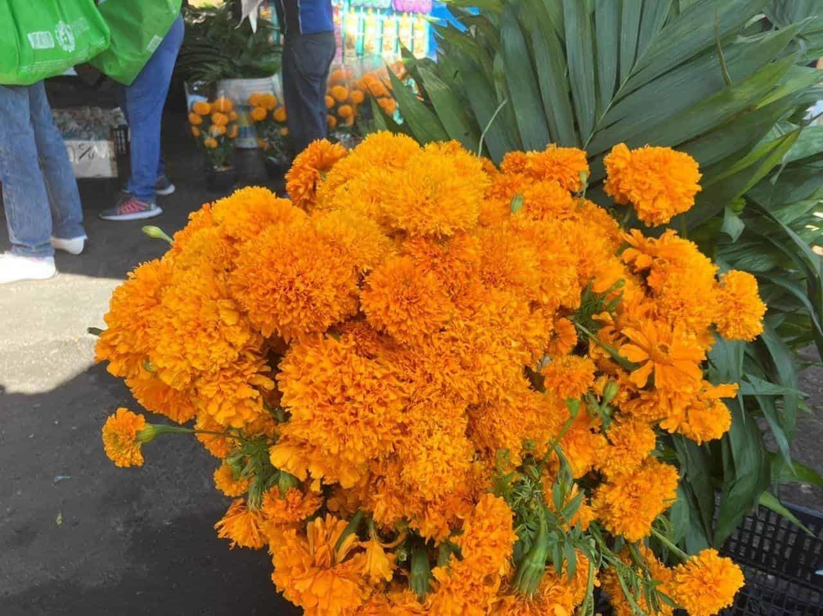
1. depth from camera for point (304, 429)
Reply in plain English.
Looking through the camera, point (304, 429) is about 215cm away.
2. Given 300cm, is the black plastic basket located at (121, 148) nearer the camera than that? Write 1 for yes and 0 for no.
0
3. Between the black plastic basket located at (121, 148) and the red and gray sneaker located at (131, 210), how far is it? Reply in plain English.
The straight-line distance between the red and gray sneaker located at (131, 210) and the black plastic basket located at (121, 148) is 53cm.
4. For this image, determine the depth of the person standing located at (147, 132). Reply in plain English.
Seen from the camera, the person standing located at (147, 132) lies at a depth of 449cm.
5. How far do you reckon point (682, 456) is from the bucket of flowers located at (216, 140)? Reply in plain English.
The actual distance between point (682, 456) and the bucket of flowers located at (216, 140) is close to 315cm.
